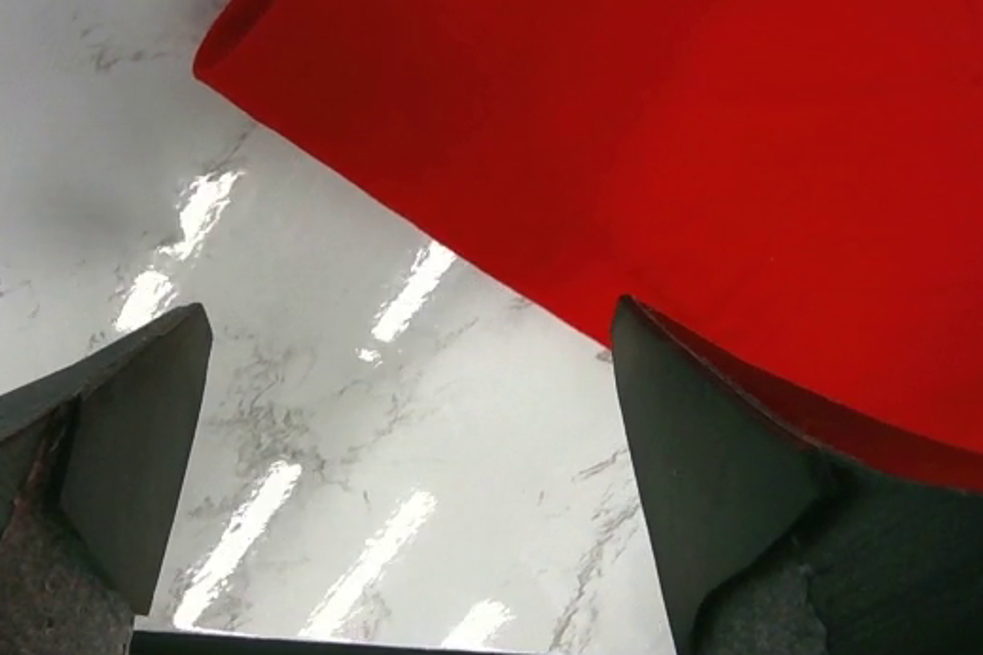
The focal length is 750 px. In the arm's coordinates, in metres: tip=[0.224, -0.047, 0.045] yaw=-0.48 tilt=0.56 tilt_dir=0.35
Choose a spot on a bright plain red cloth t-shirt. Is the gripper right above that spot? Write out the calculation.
Bright plain red cloth t-shirt: at (658, 36)
Going straight down, the gripper lands at: (344, 239)
Error right in the image: about 0.084 m
Error up in the image: about 0.043 m
Image right, in the arm's axes = (cos(yaw), sin(yaw)) = (cos(-0.48), sin(-0.48)) = (0.887, -0.462)
Image up, in the arm's axes = (-sin(yaw), cos(yaw)) = (0.462, 0.887)
Move = error right * image right + error up * image up = 0.084 * (0.887, -0.462) + 0.043 * (0.462, 0.887) = (0.094, -0.001) m
New position = tip + move = (0.224, -0.047) + (0.094, -0.001) = (0.318, -0.048) m
Distance to move = sqrt(0.094^2 + (-0.001)^2) = 0.094 m
Lined up (within 0.02 m)? 0.094 >= 0.02, so no
